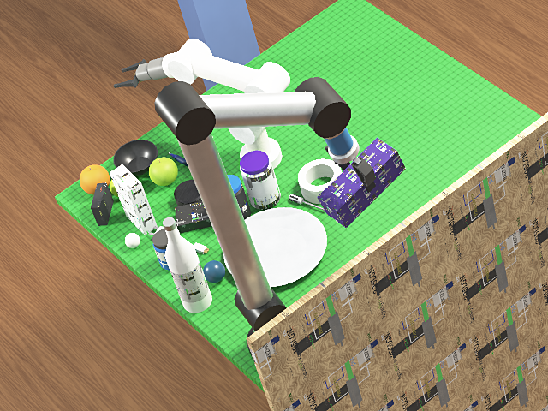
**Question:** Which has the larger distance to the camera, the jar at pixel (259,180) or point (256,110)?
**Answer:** jar at pixel (259,180)

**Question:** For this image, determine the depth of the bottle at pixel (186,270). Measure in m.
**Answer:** 4.58

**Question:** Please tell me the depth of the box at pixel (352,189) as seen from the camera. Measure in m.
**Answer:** 4.33

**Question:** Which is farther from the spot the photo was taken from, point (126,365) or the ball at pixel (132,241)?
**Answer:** point (126,365)

